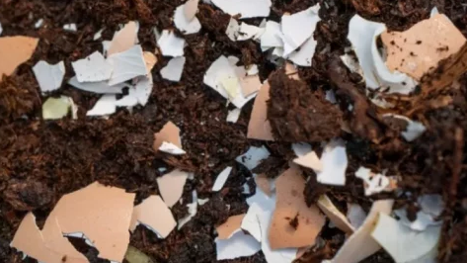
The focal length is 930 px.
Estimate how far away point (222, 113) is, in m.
0.250
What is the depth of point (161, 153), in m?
0.250
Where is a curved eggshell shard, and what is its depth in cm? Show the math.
Pixel: (293, 214)
Edges: (290, 167), (295, 246)
Size in pixels = sqrt((295 - 290)^2 + (246 - 167)^2) = 79 px
Real size ≈ 2.1 cm
Distance = focal length * real size / size in pixels = 930 * 2.1 / 79 = 24.7 cm
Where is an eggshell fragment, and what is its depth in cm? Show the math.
Pixel: (423, 45)
Edges: (385, 60), (460, 32)
Size in pixels = sqrt((460 - 385)^2 + (60 - 32)^2) = 80 px
Real size ≈ 2.0 cm
Distance = focal length * real size / size in pixels = 930 * 2.0 / 80 = 23.2 cm
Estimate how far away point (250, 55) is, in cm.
24.6
